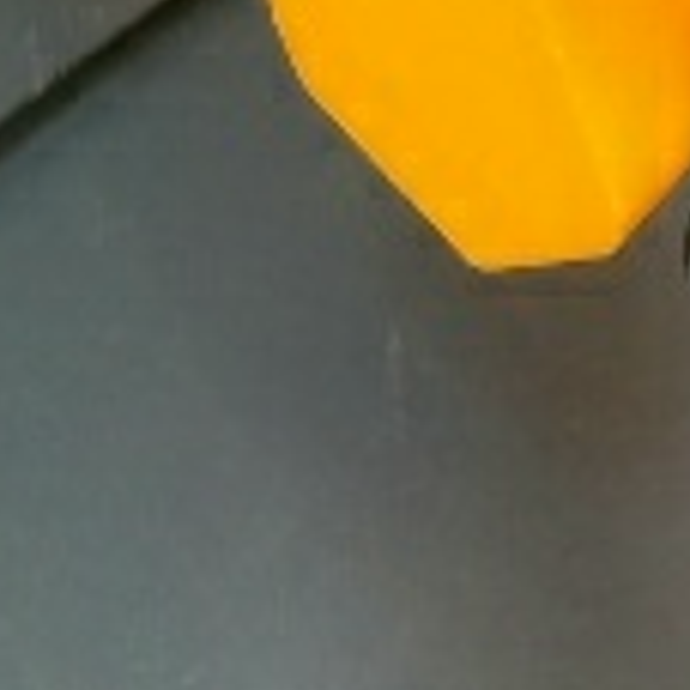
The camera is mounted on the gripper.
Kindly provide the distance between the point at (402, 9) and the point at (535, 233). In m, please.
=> 0.027
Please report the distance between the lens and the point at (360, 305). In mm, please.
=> 197
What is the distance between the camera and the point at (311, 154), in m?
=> 0.215
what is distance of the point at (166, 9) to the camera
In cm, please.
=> 23.6
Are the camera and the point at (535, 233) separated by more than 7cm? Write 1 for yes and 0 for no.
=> 1
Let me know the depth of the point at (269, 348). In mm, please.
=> 195
